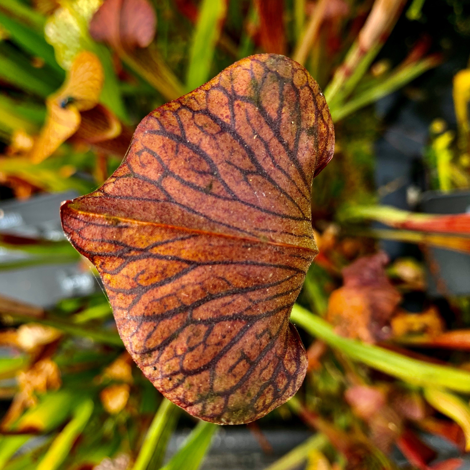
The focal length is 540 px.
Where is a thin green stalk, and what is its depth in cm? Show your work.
Location: (383, 88)
Edge pixels: (332, 117), (436, 59)
Apparent size = √((436 - 332)² + (117 - 59)²) = 119 px
True size ≈ 4.9 cm
Depth = focal length × true size / apparent size = 540 × 4.9 / 119 = 22.2 cm
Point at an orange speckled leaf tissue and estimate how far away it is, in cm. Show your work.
Location: (213, 237)
Edge pixels: (190, 412), (244, 59)
Apparent size = √((244 - 190)² + (412 - 59)²) = 357 px
True size ≈ 7.7 cm
Depth = focal length × true size / apparent size = 540 × 7.7 / 357 = 11.6 cm
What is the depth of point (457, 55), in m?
0.236
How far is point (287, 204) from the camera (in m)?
0.120
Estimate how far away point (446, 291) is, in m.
0.203
